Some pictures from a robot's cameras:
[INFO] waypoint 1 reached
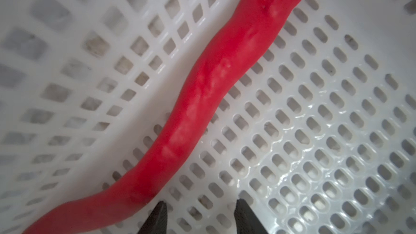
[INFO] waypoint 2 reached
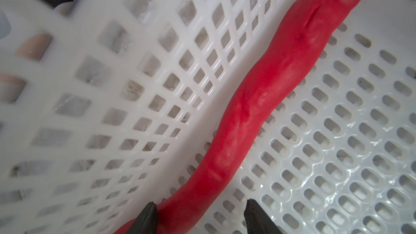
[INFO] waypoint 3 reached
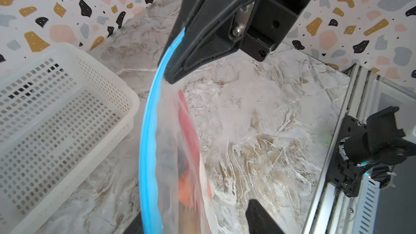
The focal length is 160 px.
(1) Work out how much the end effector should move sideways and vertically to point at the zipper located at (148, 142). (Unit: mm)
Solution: Left: 26 mm; up: 40 mm
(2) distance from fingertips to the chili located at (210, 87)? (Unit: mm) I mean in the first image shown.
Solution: Approximately 68 mm
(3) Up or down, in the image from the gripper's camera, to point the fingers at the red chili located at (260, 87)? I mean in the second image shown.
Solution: Up
